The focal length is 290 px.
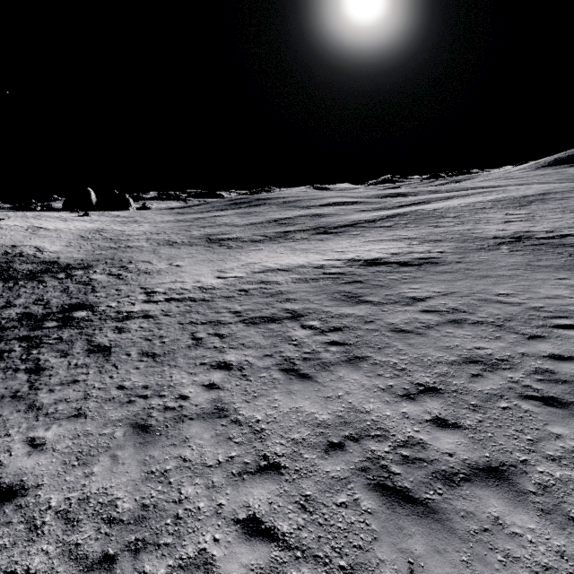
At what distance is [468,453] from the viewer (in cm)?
525

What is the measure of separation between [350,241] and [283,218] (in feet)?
85.1

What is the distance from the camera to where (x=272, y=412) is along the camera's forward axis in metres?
6.95

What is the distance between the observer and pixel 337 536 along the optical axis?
4.30m

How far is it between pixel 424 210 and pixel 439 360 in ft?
110

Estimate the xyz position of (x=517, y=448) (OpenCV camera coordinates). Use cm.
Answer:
(418, 293, 520)

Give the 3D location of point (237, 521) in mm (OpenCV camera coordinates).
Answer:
(-813, 3831, 4688)

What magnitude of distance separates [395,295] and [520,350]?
5559 millimetres

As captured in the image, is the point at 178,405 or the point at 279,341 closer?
the point at 178,405

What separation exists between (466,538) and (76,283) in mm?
27454

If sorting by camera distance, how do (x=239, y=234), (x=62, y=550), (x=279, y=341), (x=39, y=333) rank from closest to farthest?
(x=62, y=550), (x=279, y=341), (x=39, y=333), (x=239, y=234)

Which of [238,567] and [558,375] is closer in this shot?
[238,567]

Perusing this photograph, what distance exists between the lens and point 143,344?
11.5 m

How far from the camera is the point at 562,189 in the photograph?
35.0 m

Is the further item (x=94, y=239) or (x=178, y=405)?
(x=94, y=239)

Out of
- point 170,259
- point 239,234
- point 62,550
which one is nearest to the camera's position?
point 62,550

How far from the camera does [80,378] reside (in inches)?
380

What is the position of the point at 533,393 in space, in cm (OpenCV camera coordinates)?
(548, 237, 639)

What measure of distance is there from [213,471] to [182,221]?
67.7m

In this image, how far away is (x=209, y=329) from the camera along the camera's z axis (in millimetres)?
12086

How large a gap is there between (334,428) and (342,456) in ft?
2.36

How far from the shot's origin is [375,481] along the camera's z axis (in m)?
5.01

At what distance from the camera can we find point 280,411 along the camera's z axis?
6945 millimetres
